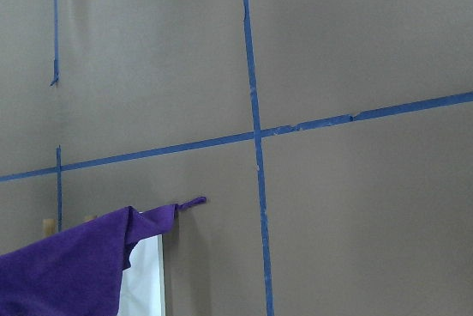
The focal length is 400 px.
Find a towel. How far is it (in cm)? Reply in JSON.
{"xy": [65, 276], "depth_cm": 51.6}
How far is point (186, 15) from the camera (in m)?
0.60
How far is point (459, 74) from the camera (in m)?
0.42
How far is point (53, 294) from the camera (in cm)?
51.3
